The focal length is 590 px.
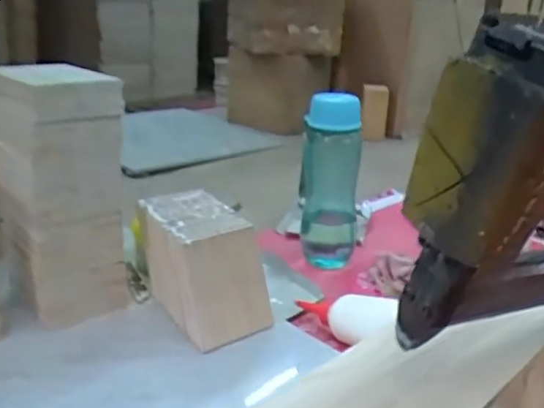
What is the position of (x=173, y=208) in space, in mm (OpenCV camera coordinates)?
(-109, 4, 660)

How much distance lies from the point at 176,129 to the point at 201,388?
0.936 meters

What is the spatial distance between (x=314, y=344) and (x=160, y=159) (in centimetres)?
73.8

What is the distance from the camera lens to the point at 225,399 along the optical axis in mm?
519

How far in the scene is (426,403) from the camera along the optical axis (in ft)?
1.083

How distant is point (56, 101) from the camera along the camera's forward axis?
53.3 centimetres

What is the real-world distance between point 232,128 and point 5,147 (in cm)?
84.7

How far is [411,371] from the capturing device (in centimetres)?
35.6

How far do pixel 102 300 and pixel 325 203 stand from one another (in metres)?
0.397

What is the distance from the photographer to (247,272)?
2.039 ft

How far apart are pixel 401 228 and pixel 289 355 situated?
1.314ft

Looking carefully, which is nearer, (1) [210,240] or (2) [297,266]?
(1) [210,240]

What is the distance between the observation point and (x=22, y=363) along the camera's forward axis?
0.547 meters

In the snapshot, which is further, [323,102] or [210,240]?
[323,102]

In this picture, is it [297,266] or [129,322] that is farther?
[297,266]

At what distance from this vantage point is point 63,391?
20.32 inches

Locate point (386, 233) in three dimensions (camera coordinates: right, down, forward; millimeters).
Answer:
(179, 46, 913)

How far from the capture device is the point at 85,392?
0.514m

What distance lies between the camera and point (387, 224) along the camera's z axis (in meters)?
0.956

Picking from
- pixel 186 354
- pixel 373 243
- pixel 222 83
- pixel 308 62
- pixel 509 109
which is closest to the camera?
pixel 509 109

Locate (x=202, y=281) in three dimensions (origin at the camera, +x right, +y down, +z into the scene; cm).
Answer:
(-7.0, 7.8, 59.4)

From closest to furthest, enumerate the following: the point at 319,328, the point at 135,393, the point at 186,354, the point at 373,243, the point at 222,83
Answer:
the point at 135,393 < the point at 186,354 < the point at 319,328 < the point at 373,243 < the point at 222,83

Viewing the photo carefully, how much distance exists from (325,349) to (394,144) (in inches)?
37.84
